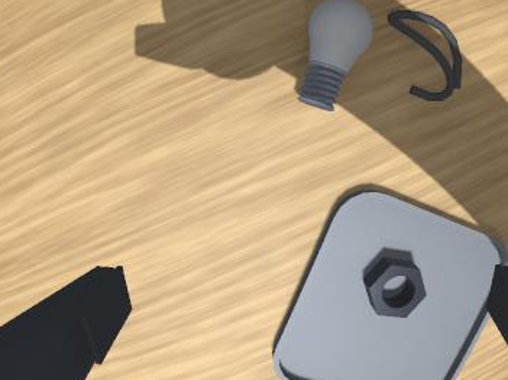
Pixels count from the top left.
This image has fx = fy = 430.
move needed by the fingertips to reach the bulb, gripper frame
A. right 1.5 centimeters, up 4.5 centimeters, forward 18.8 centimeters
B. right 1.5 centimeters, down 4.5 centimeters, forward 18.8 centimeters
A

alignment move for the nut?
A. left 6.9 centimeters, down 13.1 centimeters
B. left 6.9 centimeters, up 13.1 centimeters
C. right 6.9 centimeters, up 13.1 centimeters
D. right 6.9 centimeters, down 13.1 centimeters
D

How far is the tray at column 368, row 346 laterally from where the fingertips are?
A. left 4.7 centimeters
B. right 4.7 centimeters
B

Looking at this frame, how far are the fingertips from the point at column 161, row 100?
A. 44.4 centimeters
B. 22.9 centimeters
B

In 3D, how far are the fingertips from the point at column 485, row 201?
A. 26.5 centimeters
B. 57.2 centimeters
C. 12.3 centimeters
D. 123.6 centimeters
A

